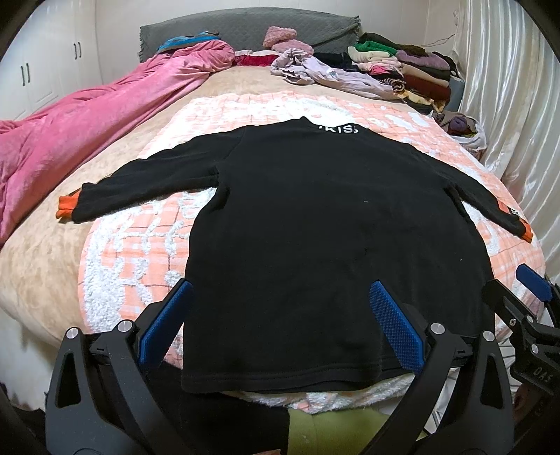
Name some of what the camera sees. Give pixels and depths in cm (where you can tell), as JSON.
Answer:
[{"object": "peach-and-white blanket", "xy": [133, 252], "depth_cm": 21.0}, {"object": "pink quilt", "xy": [87, 133]}, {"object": "small black sweatshirt", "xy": [315, 216], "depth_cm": 24.6}, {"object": "grey headboard", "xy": [244, 31]}]

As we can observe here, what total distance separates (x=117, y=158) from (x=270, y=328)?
1.557ft

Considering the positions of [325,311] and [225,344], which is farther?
[325,311]

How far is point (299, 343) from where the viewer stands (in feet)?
0.527

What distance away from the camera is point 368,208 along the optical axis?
26.2 centimetres

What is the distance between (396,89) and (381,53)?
370mm

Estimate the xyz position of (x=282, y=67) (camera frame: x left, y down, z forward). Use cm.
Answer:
(-1.3, -87.8, 98.6)

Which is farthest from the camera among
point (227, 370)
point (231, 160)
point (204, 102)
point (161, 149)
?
point (204, 102)

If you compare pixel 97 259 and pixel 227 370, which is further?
pixel 97 259

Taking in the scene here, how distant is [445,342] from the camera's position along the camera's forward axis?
0.172 ft

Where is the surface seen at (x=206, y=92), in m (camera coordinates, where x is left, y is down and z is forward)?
(0.304, -0.541, 0.738)

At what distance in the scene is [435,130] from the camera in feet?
1.953

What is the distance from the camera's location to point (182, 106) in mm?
610

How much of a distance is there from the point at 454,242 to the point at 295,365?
0.888ft

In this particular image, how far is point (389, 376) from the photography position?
0.140 meters

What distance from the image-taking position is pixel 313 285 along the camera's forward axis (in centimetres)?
19.2

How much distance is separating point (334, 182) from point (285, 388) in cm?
26.1

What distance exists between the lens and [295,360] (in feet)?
0.496
